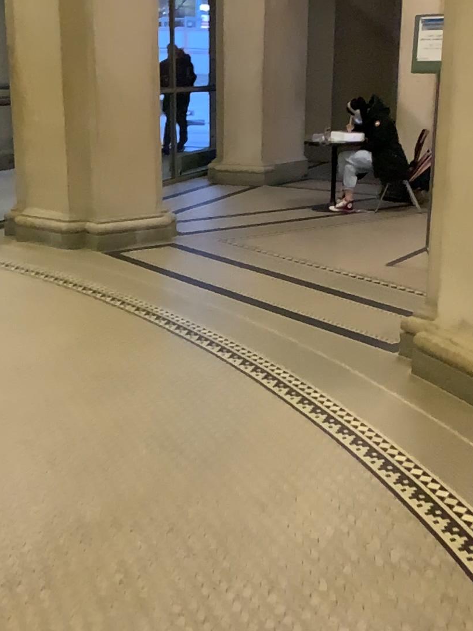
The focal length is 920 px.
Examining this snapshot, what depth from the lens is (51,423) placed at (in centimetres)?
392

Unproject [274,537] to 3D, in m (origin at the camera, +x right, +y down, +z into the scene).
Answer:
(0.12, 0.72, 3.04)

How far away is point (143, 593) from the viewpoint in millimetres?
2711

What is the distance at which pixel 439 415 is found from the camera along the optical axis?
405 centimetres

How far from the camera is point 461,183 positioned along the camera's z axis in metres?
4.32

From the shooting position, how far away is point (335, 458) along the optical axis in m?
3.63

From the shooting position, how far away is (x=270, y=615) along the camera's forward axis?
2.60 metres

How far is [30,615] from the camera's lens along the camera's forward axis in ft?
8.51

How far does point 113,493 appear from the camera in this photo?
333 centimetres

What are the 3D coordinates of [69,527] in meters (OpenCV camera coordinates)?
(-0.56, 0.71, 3.08)

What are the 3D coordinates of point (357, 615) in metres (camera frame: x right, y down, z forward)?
(0.34, 0.84, 2.60)

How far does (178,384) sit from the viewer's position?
4386mm
